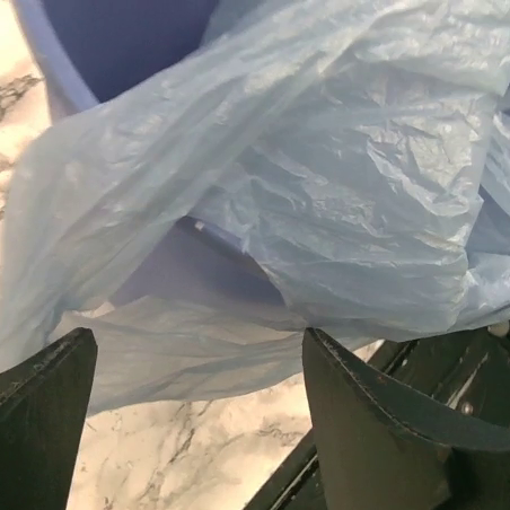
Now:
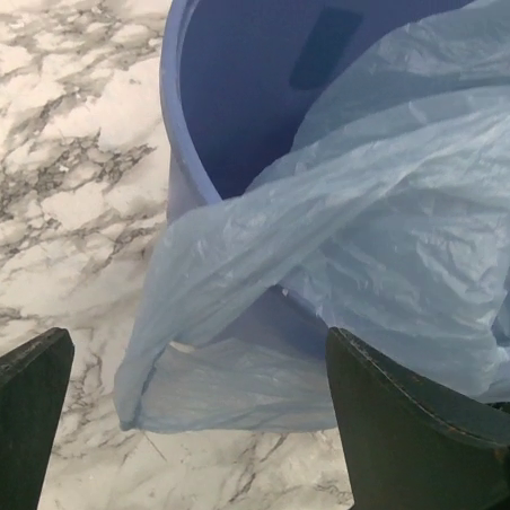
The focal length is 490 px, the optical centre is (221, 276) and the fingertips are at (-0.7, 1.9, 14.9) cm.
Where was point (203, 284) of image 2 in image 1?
[82, 225]
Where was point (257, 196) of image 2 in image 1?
[146, 91]
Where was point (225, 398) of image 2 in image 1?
[144, 367]
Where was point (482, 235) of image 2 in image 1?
[451, 124]
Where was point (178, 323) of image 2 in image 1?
[57, 283]
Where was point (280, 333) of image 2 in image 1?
[201, 281]
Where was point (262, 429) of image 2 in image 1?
[193, 396]
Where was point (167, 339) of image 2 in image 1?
[47, 306]
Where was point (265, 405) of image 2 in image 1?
[193, 368]
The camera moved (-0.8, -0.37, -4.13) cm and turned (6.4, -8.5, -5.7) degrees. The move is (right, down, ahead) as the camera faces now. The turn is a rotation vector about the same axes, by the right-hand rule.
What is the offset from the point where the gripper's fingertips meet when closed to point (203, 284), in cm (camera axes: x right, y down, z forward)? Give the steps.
Same point in image 1: (82, 225)
Lens distortion: small
Without the rotation = (82, 225) rotated by (-6.4, 8.5, 5.7) degrees = (161, 271)
Shift in x = 161 - 203 = -42 px
Pixels from centre = 161 - 221 = -60 px
Depth = (focal length * move right - pixels from centre * move ahead) / shift = (490 * (-0.8) - (-60) * (-4.13)) / (-42) = (-392 - 247.8) / (-42) = -639.8 / (-42) = 15.2 cm
Right of the camera = (x - centre x) * depth / focal length = (203 - 221) * 15.2 / 490 = -0.6 cm
Down from the camera = (y - centre y) * depth / focal length = (284 - 276) * 15.2 / 490 = 0.2 cm
Offset = (right, down, depth) - fingertips = (-0.6, 0.2, 15.2) - (-0.7, 1.9, 14.9) = (0.1, -1.7, 0.3) cm
Is that point where the fingertips would close? maybe
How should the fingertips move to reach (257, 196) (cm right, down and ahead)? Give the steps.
Same point in image 1: (146, 91)
Lens distortion: small
Without the rotation = (146, 91) rotated by (-6.4, 8.5, 5.7) degrees = (236, 150)
Shift in y = 150 - 196 = -46 px
Pixels from centre = 150 - 276 = -126 px
Depth = (focal length * move down - pixels from centre * move ahead) / shift = (490 * (-0.37) - (-126) * (-4.13)) / (-46) = (-181.3 - 520.38) / (-46) = -701.68 / (-46) = 15.3 cm
Right of the camera = (x - centre x) * depth / focal length = (257 - 221) * 15.3 / 490 = 1.1 cm
Down from the camera = (y - centre y) * depth / focal length = (196 - 276) * 15.3 / 490 = -2.5 cm
Offset = (right, down, depth) - fingertips = (1.1, -2.5, 15.3) - (-0.7, 1.9, 14.9) = (1.8, -4.4, 0.4) cm
Is that point where the fingertips would close? no
